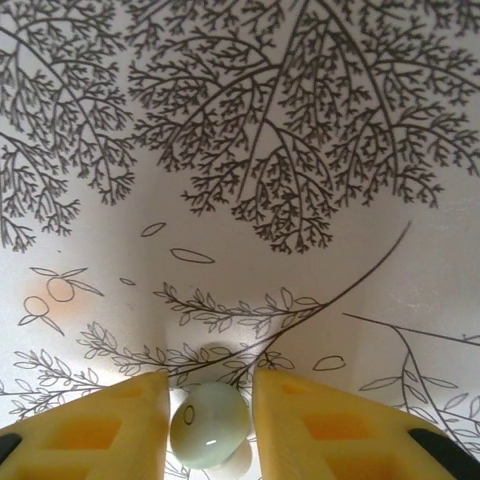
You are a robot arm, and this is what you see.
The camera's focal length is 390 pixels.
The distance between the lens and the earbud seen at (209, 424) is 8.2 centimetres.
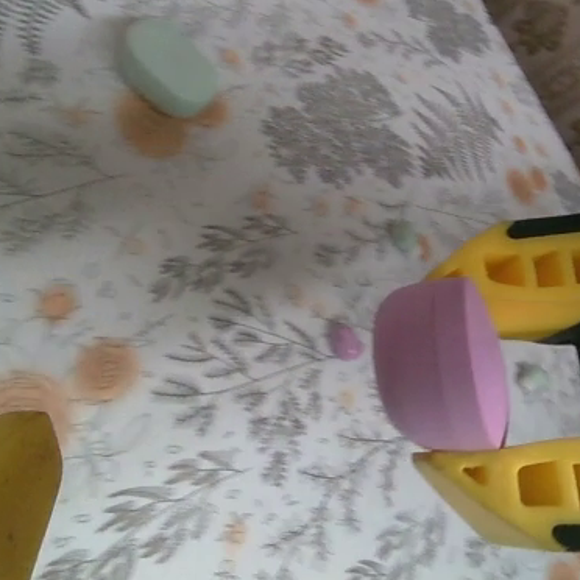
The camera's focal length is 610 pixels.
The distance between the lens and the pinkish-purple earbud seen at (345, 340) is 36.3 centimetres.
